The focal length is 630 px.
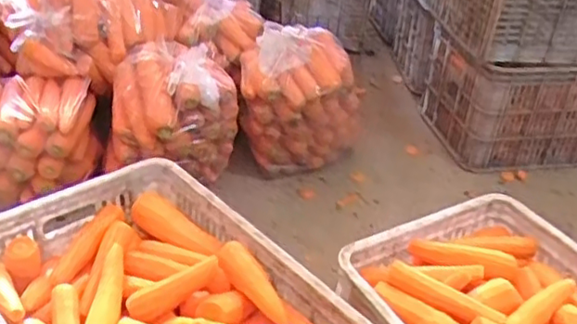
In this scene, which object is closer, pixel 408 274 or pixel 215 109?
pixel 408 274

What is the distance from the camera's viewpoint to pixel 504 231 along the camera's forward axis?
40.00 inches

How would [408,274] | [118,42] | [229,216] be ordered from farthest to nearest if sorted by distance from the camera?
[118,42] → [229,216] → [408,274]

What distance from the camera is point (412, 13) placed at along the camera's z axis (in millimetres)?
2258

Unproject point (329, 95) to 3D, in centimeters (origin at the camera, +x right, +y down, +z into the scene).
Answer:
(9.1, -14.8, 139.8)

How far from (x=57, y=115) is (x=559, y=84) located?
3.909ft

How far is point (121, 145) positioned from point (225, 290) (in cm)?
57.4

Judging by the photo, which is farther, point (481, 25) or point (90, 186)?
point (481, 25)

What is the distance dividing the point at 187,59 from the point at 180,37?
260mm

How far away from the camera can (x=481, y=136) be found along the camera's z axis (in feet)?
5.37

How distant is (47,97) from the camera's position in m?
1.38

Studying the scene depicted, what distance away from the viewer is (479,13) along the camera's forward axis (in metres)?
1.60

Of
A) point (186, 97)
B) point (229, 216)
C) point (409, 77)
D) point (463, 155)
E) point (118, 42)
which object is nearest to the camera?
point (229, 216)

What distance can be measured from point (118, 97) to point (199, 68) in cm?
18.7

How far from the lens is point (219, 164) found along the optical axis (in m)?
1.46

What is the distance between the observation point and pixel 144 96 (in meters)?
1.30

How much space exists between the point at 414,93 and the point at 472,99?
1.842 feet

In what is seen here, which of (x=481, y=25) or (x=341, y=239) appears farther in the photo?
(x=481, y=25)

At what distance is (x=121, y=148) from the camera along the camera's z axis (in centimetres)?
135.0

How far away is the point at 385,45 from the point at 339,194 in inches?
57.98

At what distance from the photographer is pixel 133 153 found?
1.33 m

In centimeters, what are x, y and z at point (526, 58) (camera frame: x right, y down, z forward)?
(58.3, -25.4, 154.9)

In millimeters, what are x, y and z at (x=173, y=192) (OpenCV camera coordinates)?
(-198, 52, 1079)
